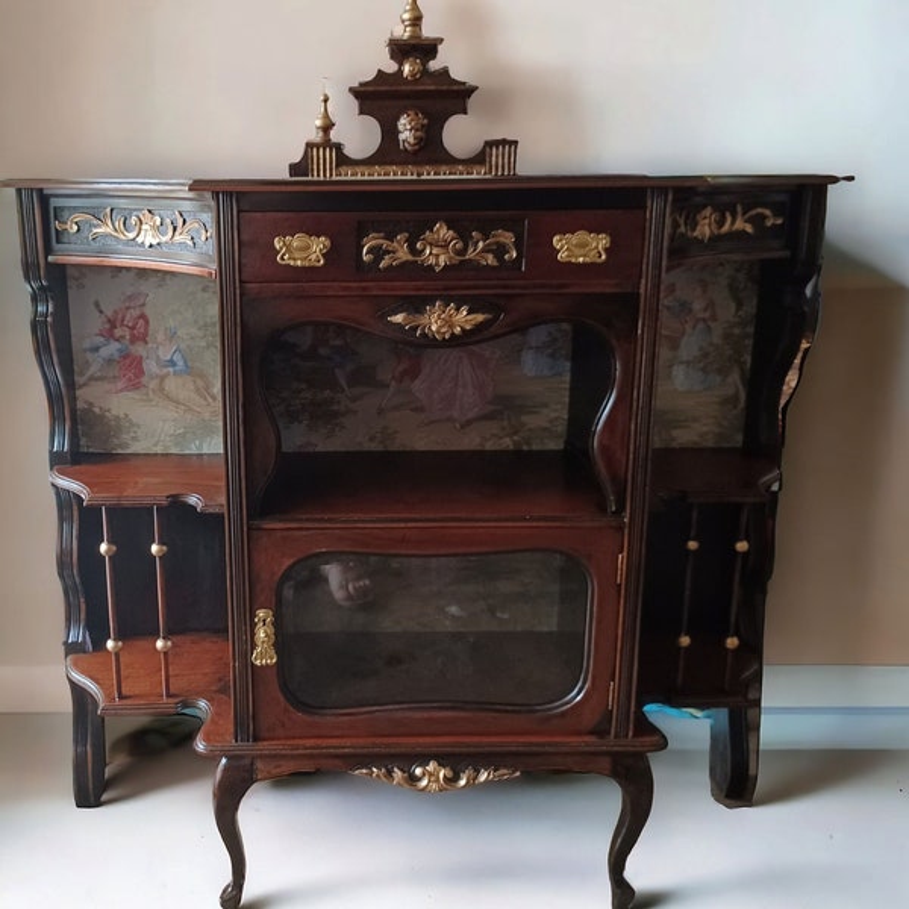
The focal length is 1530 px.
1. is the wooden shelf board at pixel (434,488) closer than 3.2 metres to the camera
yes
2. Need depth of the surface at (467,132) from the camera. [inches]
approx. 95.8 inches
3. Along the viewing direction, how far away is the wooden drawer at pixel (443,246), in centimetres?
approx. 203.1 centimetres
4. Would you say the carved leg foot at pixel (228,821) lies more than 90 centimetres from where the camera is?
yes
